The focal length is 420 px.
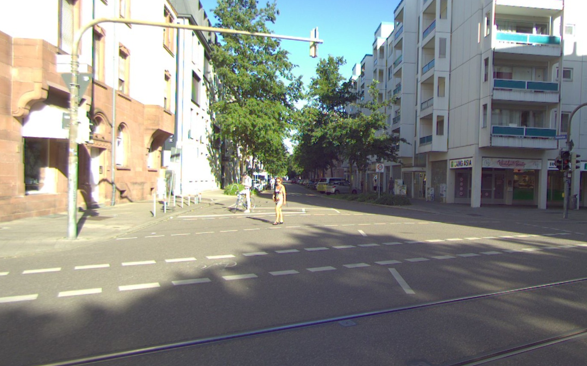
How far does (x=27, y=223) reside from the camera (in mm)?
12319

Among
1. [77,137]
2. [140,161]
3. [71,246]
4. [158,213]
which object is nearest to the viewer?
[71,246]

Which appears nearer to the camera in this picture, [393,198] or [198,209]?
[198,209]

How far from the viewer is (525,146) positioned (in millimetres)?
26104

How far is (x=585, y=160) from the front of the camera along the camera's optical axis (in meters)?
26.2

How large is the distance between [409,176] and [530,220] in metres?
22.1

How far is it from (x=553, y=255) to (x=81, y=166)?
16.9 m

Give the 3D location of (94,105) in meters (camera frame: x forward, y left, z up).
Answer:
(18.70, 8.35, 3.15)

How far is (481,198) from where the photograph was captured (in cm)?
3052

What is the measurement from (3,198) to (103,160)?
685 cm

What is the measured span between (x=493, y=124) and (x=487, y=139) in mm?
937

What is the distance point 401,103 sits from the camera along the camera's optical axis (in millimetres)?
38727

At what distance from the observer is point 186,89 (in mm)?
34699

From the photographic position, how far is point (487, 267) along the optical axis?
6.96m

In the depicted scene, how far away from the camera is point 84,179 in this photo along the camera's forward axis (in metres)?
18.0

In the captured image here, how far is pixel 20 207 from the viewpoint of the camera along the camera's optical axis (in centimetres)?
1382

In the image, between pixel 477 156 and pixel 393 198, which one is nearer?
pixel 477 156

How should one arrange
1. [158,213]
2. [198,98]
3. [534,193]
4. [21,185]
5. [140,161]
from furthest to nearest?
[198,98], [534,193], [140,161], [158,213], [21,185]

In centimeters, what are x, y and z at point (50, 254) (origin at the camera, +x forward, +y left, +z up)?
(839, 453, -129)

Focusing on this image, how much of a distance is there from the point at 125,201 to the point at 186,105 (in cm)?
1498

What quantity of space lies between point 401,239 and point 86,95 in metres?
12.7

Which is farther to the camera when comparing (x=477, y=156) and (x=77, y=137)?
(x=477, y=156)

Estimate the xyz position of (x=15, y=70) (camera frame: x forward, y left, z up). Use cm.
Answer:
(1312, 803, 315)
